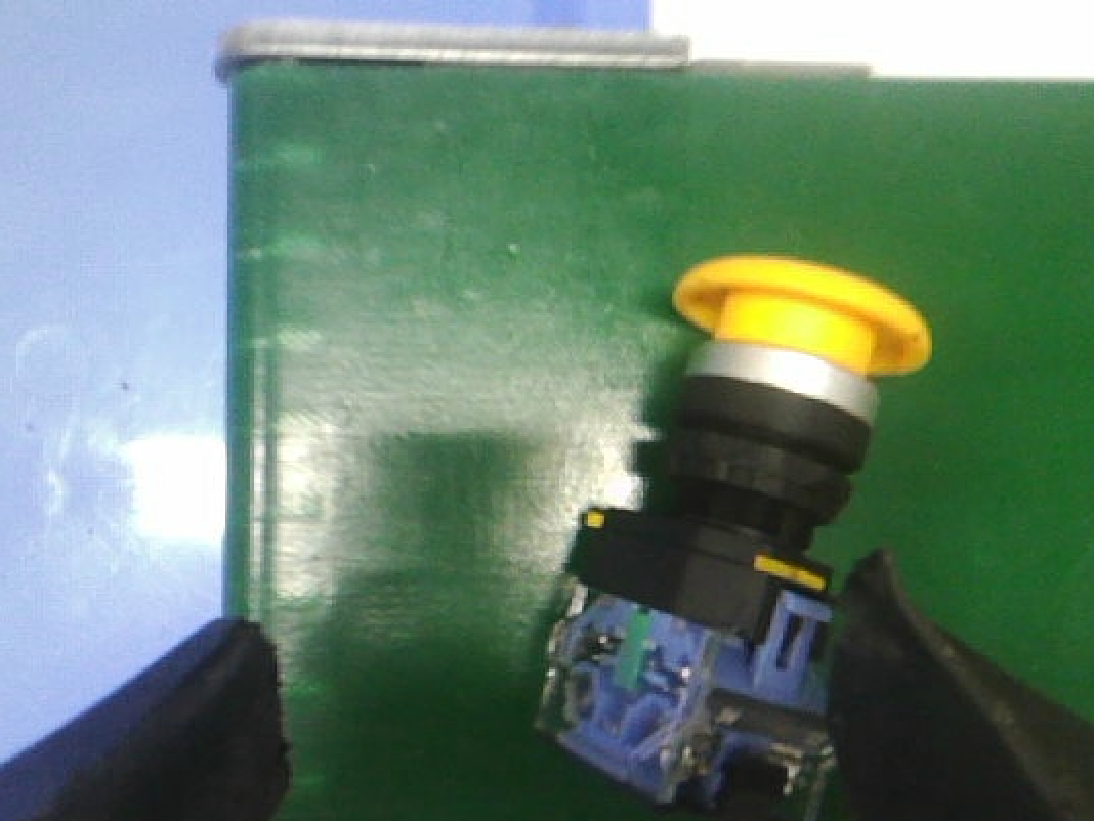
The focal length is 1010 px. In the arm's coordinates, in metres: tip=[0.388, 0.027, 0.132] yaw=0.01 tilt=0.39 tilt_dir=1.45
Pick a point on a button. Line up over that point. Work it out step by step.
Button: at (761, 541)
Spot straight below the gripper: (530, 660)
Error right in the picture: about 0.030 m
Error up in the picture: about 0.022 m
Picture right, in the arm's axes = (cos(yaw), sin(yaw)) = (cos(0.01), sin(0.01)) = (1.000, 0.010)
Picture up, in the arm's axes = (-sin(yaw), cos(yaw)) = (-0.010, 1.000)
Move = error right * picture right + error up * picture up = 0.030 * (1.000, 0.010) + 0.022 * (-0.010, 1.000) = (0.030, 0.022) m
Target = tip + move = (0.388, 0.027) + (0.030, 0.022) = (0.418, 0.049) m
Length of the move = sqrt(0.030^2 + 0.022^2) = 0.037 m
Lined up to begin with (within 0.02 m)? 0.037 >= 0.02, so no
